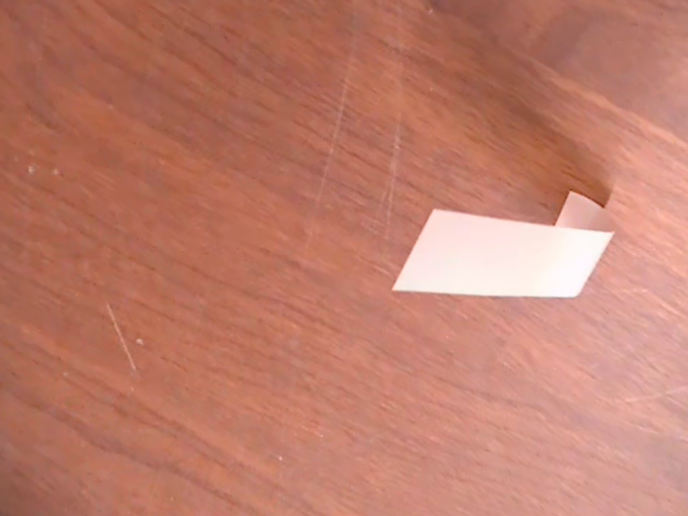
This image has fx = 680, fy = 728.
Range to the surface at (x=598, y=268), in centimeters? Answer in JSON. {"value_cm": 17.1}
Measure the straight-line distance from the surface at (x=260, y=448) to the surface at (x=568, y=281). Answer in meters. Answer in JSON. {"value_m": 0.125}
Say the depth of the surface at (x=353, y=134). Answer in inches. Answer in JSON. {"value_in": 7.2}
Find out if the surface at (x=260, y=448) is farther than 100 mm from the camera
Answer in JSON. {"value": true}
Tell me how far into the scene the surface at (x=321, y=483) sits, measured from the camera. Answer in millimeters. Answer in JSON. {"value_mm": 240}
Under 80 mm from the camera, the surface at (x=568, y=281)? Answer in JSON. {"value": false}
